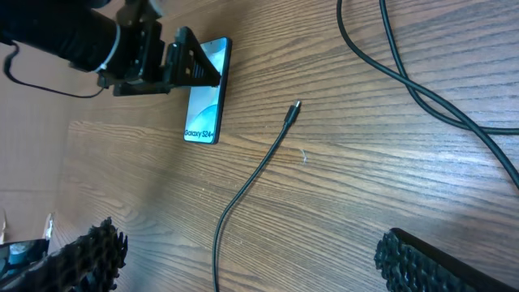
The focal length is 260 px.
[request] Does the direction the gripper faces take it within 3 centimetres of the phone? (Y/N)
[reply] N
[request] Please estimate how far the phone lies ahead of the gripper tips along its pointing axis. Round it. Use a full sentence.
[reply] Along where the gripper points, the separation between its tips and the phone is 31 centimetres.
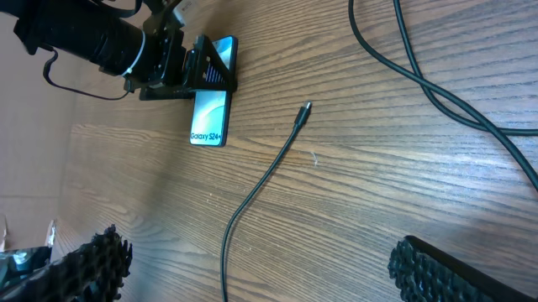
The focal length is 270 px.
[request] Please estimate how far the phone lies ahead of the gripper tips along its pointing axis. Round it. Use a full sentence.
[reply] Along where the gripper points, the separation between its tips and the phone is 31 centimetres.
